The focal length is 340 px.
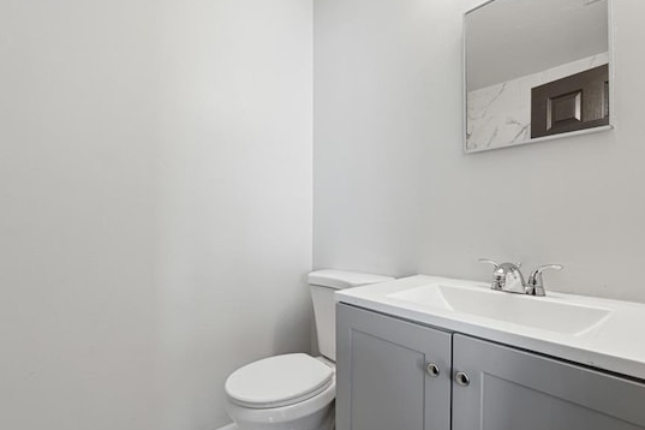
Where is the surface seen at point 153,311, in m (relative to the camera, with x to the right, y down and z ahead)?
(-0.68, 0.39, 1.36)

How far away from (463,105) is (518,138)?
249 millimetres

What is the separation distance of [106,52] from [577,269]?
5.73 ft

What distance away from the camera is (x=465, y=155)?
48.7 inches

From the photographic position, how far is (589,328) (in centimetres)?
82

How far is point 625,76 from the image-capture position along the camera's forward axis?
89cm

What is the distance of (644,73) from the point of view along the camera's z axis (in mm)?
865

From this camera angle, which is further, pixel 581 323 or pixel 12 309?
pixel 12 309

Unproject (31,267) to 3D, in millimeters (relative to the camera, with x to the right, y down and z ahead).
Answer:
(-954, 173, 1118)

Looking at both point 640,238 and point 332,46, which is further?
point 332,46

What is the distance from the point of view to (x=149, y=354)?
1.34m

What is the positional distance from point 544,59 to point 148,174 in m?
1.46

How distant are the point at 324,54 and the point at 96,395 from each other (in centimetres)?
185

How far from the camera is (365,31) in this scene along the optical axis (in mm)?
1620

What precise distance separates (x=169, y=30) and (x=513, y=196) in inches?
58.1

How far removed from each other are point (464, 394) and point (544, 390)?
0.16 metres

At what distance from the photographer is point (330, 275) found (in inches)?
59.8

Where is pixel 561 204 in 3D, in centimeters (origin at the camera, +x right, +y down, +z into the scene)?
(72, -3, 100)

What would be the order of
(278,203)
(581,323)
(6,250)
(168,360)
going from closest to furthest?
(581,323), (6,250), (168,360), (278,203)

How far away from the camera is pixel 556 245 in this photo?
101cm

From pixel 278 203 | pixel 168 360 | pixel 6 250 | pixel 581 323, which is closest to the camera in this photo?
pixel 581 323

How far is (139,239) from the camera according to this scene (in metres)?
1.33

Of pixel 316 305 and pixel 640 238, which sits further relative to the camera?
pixel 316 305
